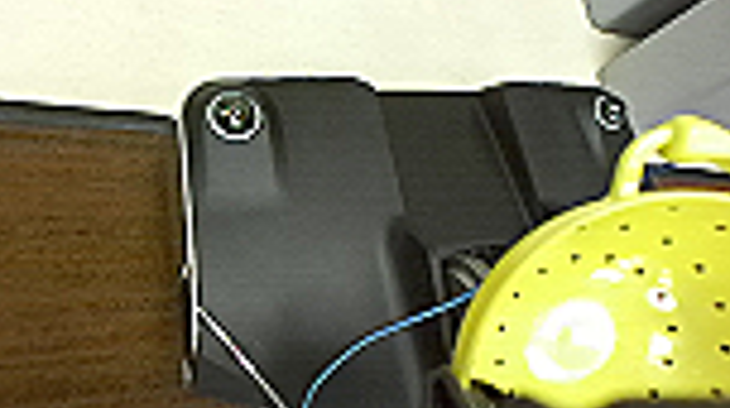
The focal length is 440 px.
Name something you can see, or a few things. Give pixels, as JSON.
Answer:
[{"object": "yellow-green bowl", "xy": [631, 314]}]

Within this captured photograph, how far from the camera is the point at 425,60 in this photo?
2.840 ft

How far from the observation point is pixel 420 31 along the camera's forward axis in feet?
2.855

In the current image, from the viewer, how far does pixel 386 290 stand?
441 mm

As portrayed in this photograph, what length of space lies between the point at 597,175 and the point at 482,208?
18.6 centimetres

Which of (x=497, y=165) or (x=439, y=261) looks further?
(x=497, y=165)

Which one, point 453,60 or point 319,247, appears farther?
point 453,60

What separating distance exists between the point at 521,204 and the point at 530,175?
4.0cm

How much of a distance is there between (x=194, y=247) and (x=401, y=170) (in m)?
0.254

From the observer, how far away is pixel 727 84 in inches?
30.90

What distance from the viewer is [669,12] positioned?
0.980m

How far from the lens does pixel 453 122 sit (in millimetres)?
600

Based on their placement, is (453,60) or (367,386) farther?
(453,60)

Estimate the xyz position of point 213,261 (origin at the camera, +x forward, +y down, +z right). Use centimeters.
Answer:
(41.5, 5.4, -14.2)

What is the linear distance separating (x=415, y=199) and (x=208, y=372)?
291 millimetres

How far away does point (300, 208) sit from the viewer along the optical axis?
1.491 ft

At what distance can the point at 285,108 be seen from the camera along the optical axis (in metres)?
0.487

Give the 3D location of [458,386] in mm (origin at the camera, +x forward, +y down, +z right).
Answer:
(119, 50, 26)
